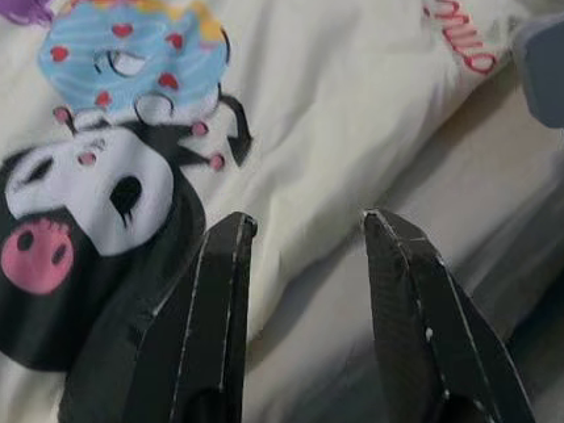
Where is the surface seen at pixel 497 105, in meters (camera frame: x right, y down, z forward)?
(0.141, -0.069, 0.349)

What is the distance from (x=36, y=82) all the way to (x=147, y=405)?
13.13 inches

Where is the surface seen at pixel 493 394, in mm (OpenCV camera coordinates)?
(26, 22, 68)

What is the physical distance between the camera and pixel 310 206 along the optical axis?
299 millimetres

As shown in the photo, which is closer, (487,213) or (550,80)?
(550,80)

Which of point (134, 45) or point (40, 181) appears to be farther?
point (134, 45)

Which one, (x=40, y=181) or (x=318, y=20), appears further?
(x=318, y=20)

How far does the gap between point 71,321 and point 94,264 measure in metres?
0.030

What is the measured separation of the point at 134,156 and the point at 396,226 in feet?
0.784

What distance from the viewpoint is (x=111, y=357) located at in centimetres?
27.0

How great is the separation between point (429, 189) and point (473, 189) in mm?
28

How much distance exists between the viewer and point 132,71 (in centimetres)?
34.7

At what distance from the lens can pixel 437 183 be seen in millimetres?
336

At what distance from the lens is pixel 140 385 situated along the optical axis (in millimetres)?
70

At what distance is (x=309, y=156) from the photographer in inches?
12.26

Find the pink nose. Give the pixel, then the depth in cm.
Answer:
[37, 258], 28.1 cm

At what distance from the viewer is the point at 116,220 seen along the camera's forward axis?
0.966ft

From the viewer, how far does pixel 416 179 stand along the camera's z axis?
13.19 inches
